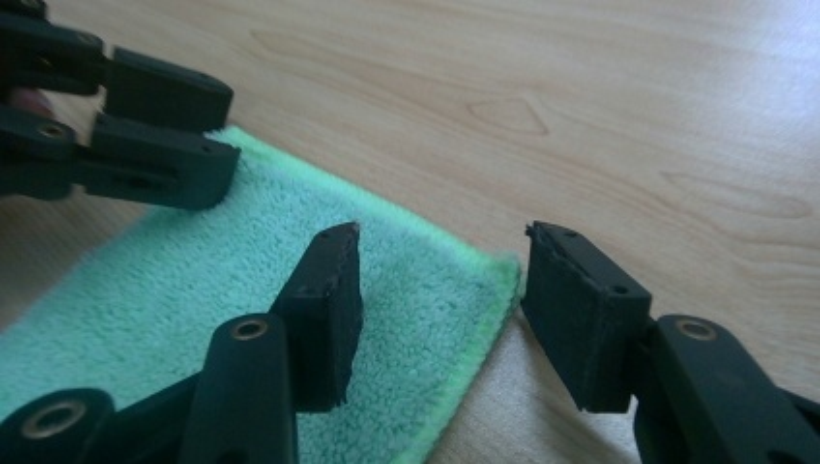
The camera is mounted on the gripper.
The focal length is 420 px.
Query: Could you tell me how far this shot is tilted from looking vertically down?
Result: 32 deg
